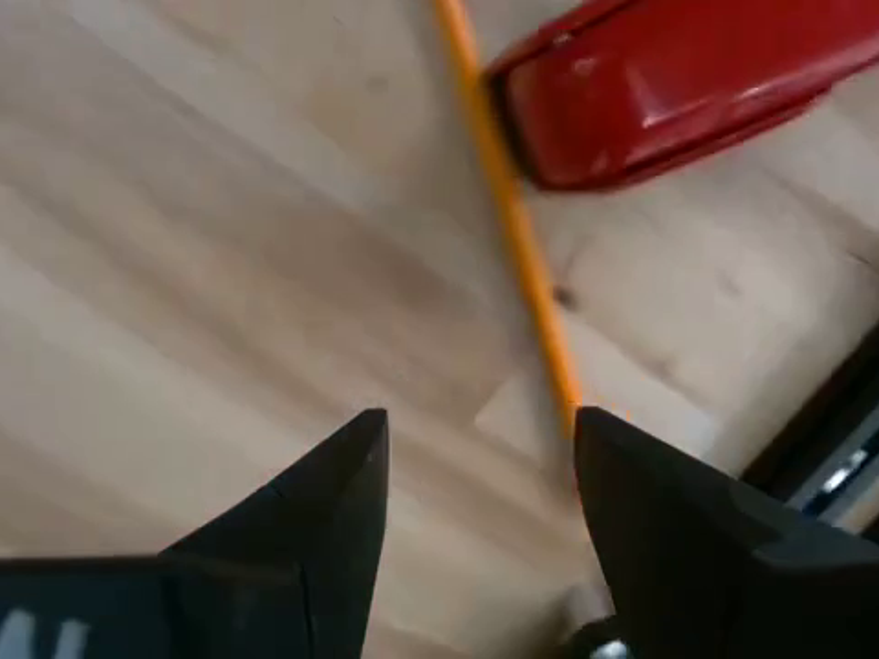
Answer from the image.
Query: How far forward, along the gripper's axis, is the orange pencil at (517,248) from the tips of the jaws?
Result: The orange pencil at (517,248): 2.9 in.
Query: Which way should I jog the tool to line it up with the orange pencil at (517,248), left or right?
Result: From what I can see, right.
